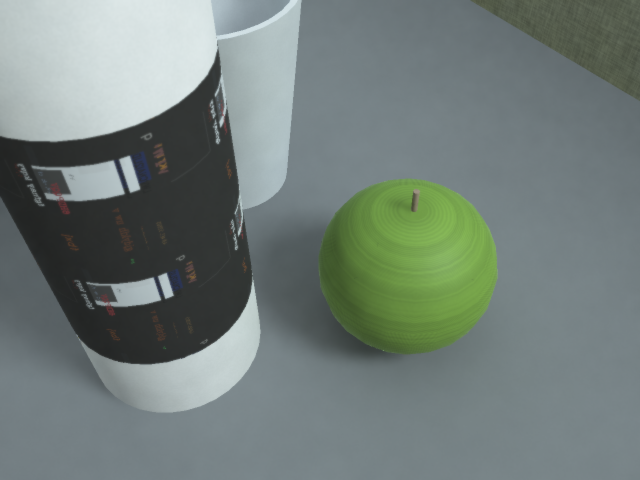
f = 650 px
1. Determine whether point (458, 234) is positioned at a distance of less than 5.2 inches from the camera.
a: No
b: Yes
a
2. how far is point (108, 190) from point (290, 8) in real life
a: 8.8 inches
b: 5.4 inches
b
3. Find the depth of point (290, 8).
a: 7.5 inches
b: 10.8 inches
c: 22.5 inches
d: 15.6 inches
b
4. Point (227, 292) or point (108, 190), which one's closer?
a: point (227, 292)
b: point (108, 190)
b
